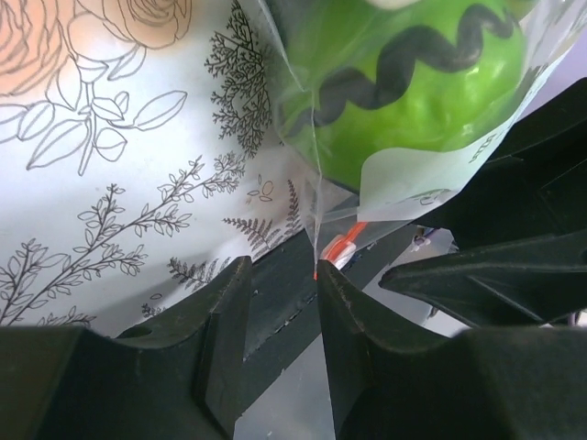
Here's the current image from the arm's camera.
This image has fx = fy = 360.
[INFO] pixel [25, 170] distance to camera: 3.4 inches
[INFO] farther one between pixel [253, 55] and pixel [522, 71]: pixel [253, 55]
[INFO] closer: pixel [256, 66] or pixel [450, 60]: pixel [450, 60]
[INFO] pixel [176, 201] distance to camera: 5.0 inches
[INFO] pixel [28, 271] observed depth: 3.8 inches
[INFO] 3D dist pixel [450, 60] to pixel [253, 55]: 2.9 inches
